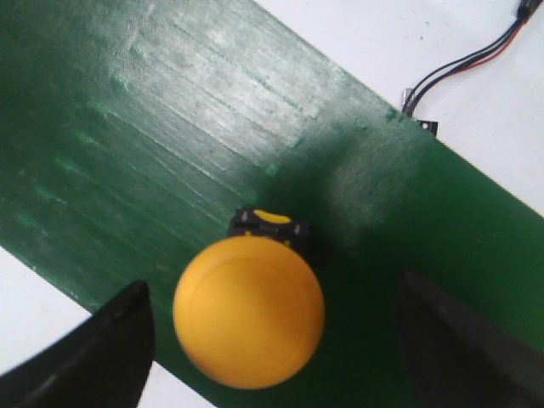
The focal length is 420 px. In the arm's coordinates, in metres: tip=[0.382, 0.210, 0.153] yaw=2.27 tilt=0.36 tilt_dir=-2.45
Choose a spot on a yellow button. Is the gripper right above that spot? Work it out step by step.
Yellow button: pixel (250, 308)
Spot straight below the gripper: (280, 309)
Gap right in the image: about -0.007 m
Gap up in the image: about 0.004 m
Image right, in the arm's axes = (cos(yaw), sin(yaw)) = (cos(2.27), sin(2.27)) = (-0.644, 0.765)
Image up, in the arm's axes = (-sin(yaw), cos(yaw)) = (-0.765, -0.644)
Move = gap right * image right + gap up * image up = -0.007 * (-0.644, 0.765) + 0.004 * (-0.765, -0.644) = (0.001, -0.008) m
Target = tip + move = (0.382, 0.210) + (0.001, -0.008) = (0.383, 0.202) m
Distance to move = sqrt(0.001^2 + (-0.008)^2) = 0.008 m
Lined up (within 0.02 m)? 0.008 < 0.02, so yes
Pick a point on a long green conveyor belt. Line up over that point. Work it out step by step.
Long green conveyor belt: pixel (155, 116)
Spot straight below the gripper: (280, 309)
Gap right in the image: about -0.050 m
Gap up in the image: about 0.066 m
Image right, in the arm's axes = (cos(yaw), sin(yaw)) = (cos(2.27), sin(2.27)) = (-0.644, 0.765)
Image up, in the arm's axes = (-sin(yaw), cos(yaw)) = (-0.765, -0.644)
Move = gap right * image right + gap up * image up = -0.050 * (-0.644, 0.765) + 0.066 * (-0.765, -0.644) = (-0.018, -0.081) m
Target = tip + move = (0.382, 0.210) + (-0.018, -0.081) = (0.364, 0.129) m
Distance to move = sqrt((-0.018)^2 + (-0.081)^2) = 0.083 m
Lined up before moving (within 0.02 m)? 0.083 >= 0.02, so no
